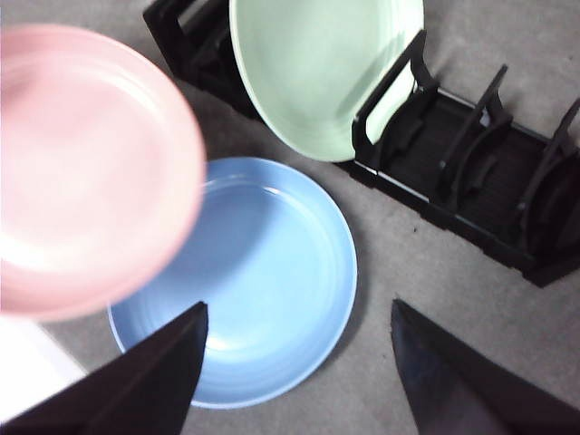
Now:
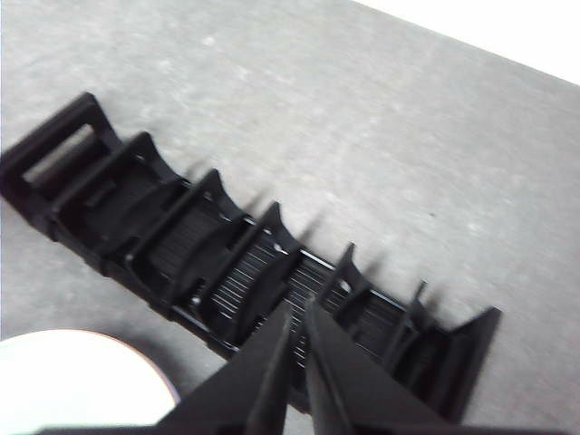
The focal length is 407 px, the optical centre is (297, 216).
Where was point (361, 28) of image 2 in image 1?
out of view
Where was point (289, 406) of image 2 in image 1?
[428, 224]
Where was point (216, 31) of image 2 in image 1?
out of view
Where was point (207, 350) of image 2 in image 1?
[350, 179]
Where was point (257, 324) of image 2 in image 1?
[397, 157]
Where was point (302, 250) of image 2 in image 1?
[438, 89]
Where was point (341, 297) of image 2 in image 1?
[479, 131]
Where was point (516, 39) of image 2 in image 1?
out of view
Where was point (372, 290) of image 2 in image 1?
[512, 124]
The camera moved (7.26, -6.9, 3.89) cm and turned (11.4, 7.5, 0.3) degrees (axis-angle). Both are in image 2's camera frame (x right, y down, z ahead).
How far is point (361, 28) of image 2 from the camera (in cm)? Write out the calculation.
In image 1: out of view, so can't triangulate
Depth by eye: about 57.4 cm
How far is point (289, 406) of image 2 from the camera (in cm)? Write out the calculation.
In image 1: (428, 224)
Lens distortion: small
With the camera's turn undone = (428, 224) rotated by (-11.4, -7.5, -0.3) degrees = (374, 304)
Disparity in y = 304 - 406 = -102 px
Pixels from centre = 304 - 216 = 88 px
Depth = (focal length * move down - pixels from centre * move ahead) / disparity = (407 * (-6.9) - 88 * 3.89) / (-102) = (-2808.3 - 342.32) / (-102) = -3150.62 / (-102) = 30.9 cm
